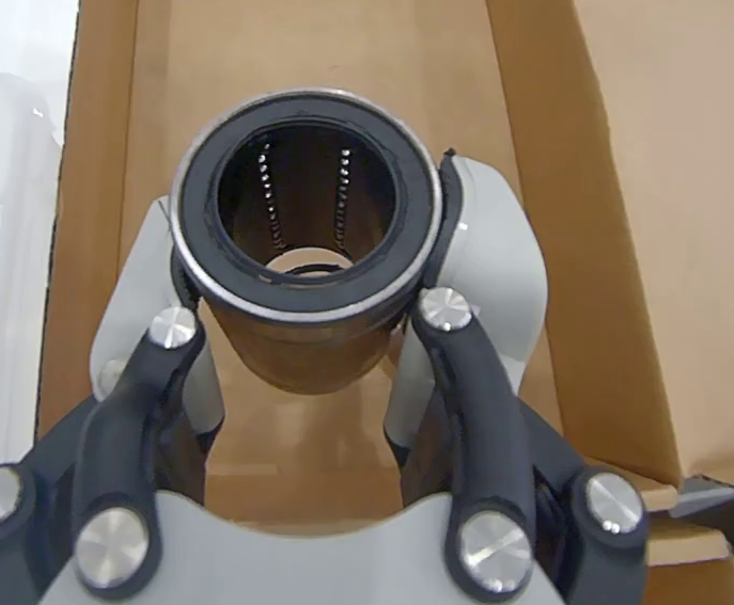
what is distance between point (51, 1) and point (565, 44)
I need it in cm. Digits only.
Answer:
27.5
What's the length of the vector from point (142, 189) to point (607, 436)? I need it in cm. Digits only.
Answer:
23.1
Depth estimate for point (728, 359), please. I need it in cm. Digits only.
Answer:
20.8
